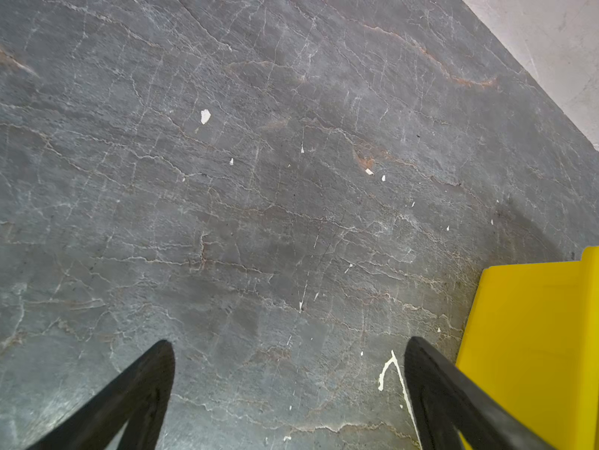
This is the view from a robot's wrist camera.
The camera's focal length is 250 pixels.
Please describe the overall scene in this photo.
The photo looks down at a dark grey, veined surface scattered with small white flecks. Two dark gripper fingers reach in from the bottom edge, and part of a bright yellow object shows at the lower right. A lighter grey area fills the top right corner.
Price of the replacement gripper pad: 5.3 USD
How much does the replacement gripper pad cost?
The replacement gripper pad costs 5.3 USD.
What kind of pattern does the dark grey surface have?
Thin, irregular, pale and brownish veins
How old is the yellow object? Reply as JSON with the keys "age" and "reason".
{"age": null, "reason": "The photo can't show how old the yellow object is, so I can't tell."}
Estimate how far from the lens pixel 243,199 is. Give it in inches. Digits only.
6.5
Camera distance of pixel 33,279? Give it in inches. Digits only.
4.8
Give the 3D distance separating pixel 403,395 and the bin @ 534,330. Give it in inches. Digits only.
3.6
